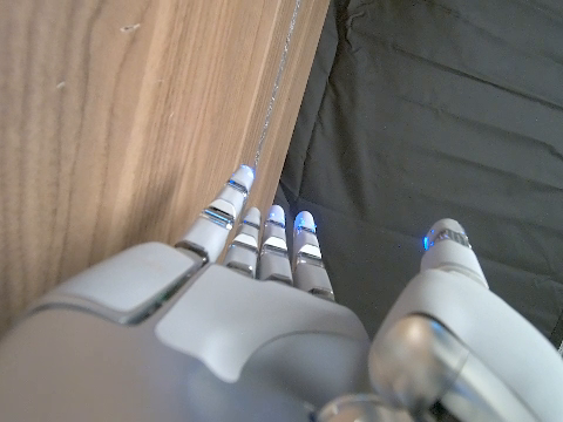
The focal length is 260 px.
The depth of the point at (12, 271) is one hundred thirteen millimetres.
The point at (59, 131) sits one hundred fifteen millimetres from the camera.
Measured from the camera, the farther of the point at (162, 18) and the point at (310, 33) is the point at (310, 33).
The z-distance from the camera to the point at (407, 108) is six hundred eight millimetres.
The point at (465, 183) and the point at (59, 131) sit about seven hundred twenty-six millimetres from each other.
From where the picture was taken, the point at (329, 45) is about six hundred twenty-eight millimetres away.
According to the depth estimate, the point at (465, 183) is six hundred one millimetres from the camera.
